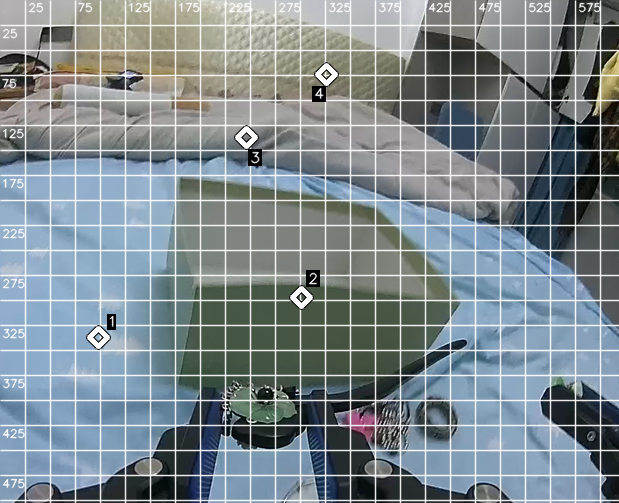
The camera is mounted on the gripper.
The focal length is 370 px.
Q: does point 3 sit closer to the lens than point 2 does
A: no
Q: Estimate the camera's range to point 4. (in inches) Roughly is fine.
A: 73 inches or so.
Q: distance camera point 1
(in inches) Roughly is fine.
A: Approximately 11 inches.
